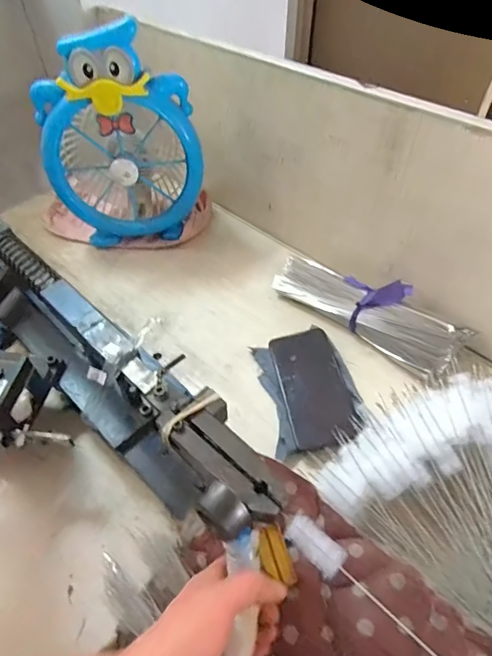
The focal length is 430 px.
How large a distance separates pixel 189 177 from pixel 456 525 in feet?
1.876

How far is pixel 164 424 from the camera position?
1.114ft

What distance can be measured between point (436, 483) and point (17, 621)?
1.362ft

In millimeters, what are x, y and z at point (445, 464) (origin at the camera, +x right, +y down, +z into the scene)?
(191, 130, 408)

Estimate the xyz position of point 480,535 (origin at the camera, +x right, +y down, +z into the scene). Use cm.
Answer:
(22.0, 19.5, 40.3)

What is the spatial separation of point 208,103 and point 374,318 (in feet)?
1.396

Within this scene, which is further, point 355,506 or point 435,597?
point 355,506

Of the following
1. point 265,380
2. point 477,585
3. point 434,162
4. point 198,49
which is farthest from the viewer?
point 198,49

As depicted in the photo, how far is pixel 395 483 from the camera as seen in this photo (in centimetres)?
40.4

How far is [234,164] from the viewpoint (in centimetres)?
70.9

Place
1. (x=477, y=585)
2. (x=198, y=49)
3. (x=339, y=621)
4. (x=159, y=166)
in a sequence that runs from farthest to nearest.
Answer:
(x=159, y=166) → (x=198, y=49) → (x=477, y=585) → (x=339, y=621)

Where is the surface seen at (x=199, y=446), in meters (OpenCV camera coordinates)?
(-0.036, 0.092, 0.332)

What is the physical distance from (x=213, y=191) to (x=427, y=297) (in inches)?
16.27

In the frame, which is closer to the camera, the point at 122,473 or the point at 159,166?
the point at 122,473

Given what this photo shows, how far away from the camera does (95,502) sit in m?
0.467

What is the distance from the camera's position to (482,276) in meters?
0.512

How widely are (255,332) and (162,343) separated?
0.129 m

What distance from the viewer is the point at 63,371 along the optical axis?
50.9 cm

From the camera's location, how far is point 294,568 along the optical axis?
0.365 meters

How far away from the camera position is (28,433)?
0.430 meters

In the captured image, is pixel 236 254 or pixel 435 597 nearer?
pixel 435 597

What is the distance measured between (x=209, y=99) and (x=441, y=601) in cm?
69.4

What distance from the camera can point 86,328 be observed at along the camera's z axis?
1.317 feet
